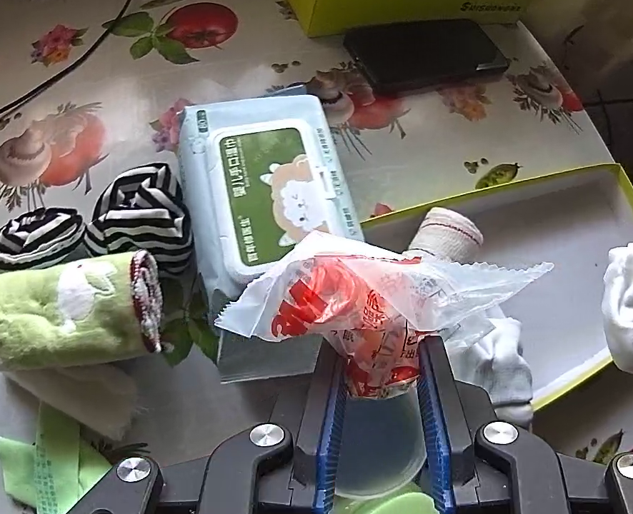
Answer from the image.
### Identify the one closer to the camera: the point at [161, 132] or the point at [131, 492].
The point at [131, 492].

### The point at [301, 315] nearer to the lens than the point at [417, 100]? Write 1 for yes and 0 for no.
1

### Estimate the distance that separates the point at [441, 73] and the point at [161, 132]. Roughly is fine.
~0.25 m.

